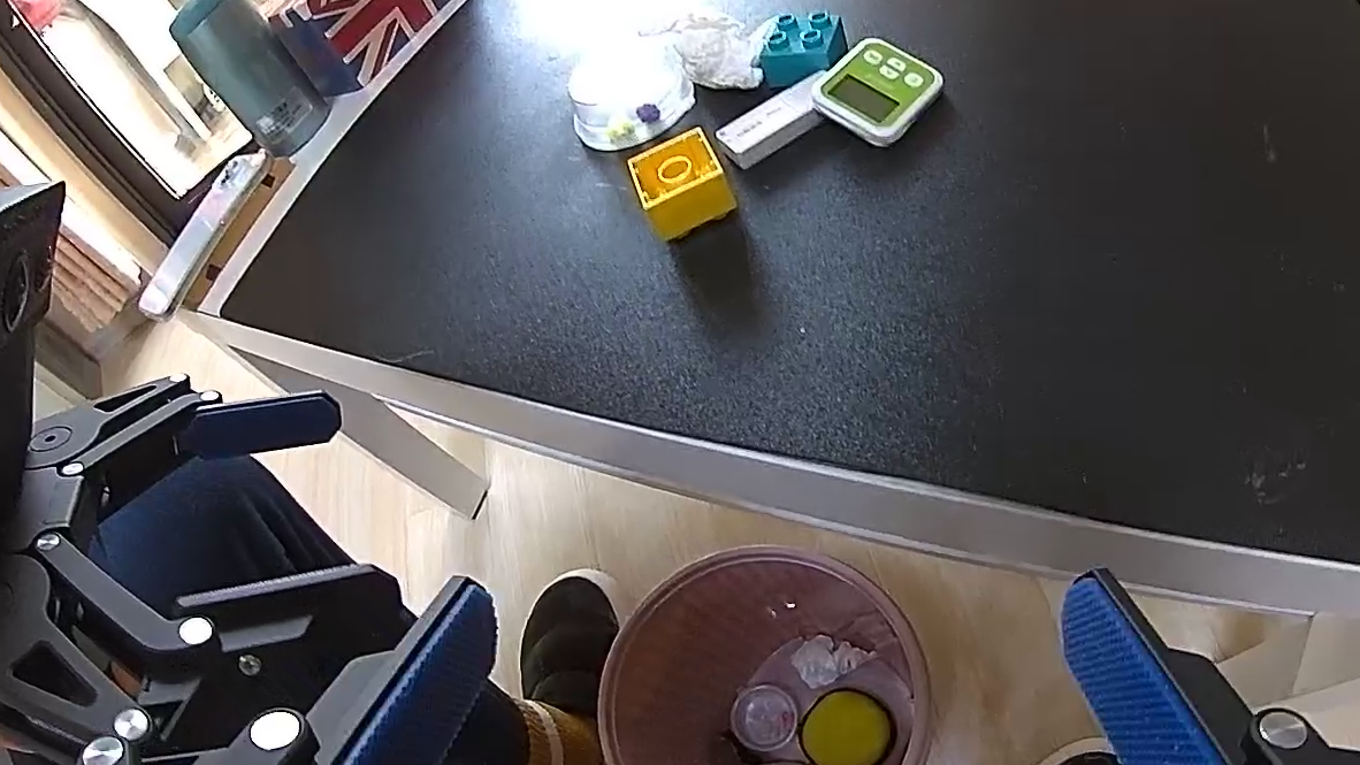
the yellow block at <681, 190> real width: 3 centimeters
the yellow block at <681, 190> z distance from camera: 24 centimeters
